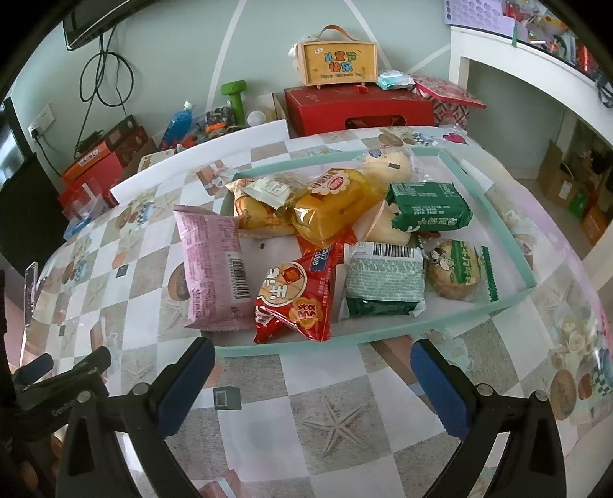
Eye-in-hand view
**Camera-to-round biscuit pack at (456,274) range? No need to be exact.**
approx. 17 cm

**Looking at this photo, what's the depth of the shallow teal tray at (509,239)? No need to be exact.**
approx. 17 cm

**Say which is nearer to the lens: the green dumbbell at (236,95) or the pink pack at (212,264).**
the pink pack

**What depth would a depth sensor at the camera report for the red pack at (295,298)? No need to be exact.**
approx. 14 cm

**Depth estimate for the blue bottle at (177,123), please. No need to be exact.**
approx. 48 cm

